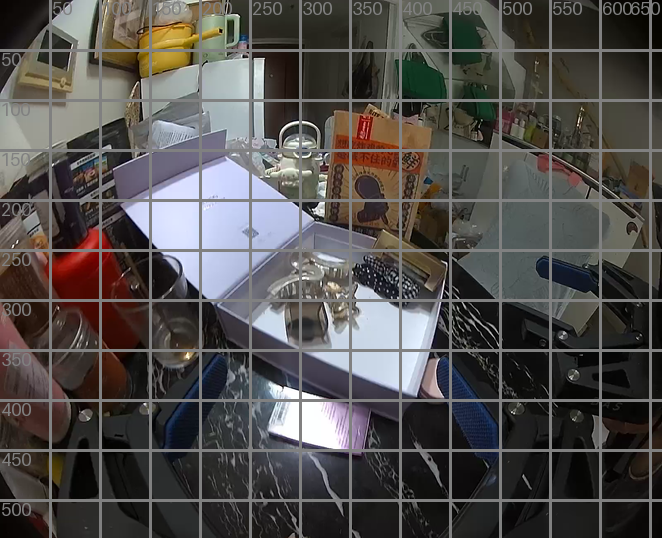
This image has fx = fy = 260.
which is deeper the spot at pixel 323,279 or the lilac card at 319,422 the spot at pixel 323,279
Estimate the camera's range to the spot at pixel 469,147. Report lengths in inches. 70 inches
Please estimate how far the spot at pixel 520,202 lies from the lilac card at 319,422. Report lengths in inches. 36 inches
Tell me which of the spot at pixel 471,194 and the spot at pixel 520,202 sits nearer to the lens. the spot at pixel 520,202
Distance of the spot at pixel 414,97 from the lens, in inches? 58 inches
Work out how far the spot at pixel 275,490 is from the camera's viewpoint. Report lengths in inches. 6 inches
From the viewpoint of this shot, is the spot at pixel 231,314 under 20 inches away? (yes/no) yes
